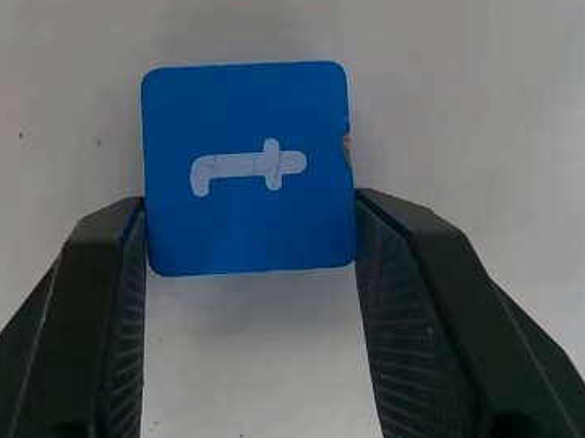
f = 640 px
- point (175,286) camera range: 101 mm
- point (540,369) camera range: 66 mm
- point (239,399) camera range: 101 mm
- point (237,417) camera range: 102 mm
